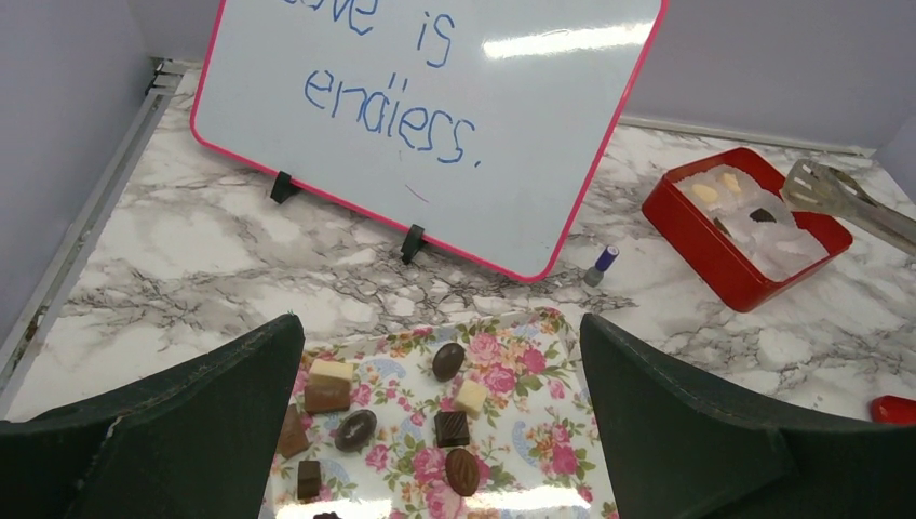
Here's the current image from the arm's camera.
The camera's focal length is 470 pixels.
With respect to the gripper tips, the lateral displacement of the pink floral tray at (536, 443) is 0.071 meters right.
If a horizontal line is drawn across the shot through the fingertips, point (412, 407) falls below it.
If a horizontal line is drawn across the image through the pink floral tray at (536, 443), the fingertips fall above it.
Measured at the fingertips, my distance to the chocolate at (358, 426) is 0.248 meters.
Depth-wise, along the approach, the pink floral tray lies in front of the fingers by 0.059 meters.
